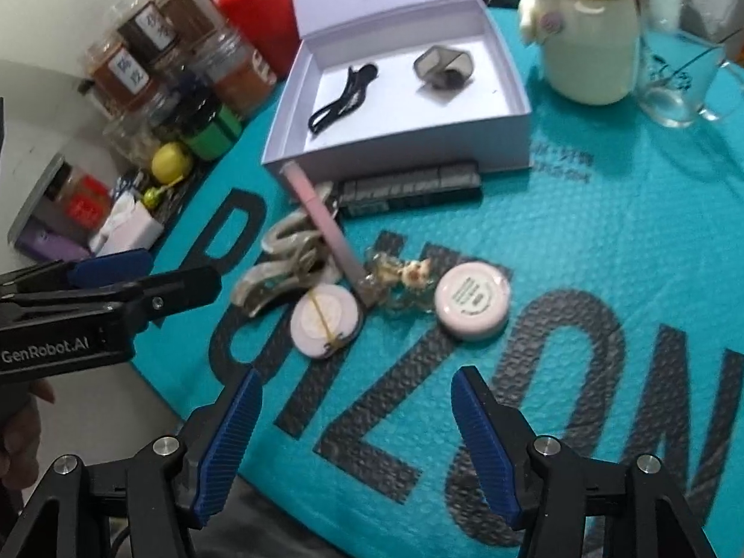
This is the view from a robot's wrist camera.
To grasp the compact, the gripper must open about 0.056 m.
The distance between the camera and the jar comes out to 0.222 m.
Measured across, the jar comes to 0.049 m.
